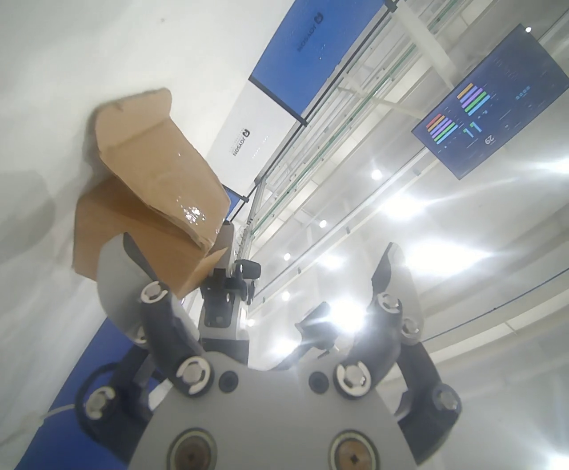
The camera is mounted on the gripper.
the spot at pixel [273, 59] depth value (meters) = 2.46
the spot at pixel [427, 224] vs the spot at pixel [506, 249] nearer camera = spot at pixel [506, 249]
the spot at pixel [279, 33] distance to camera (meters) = 2.31
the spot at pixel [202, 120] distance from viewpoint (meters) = 0.30
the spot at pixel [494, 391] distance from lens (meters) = 3.15
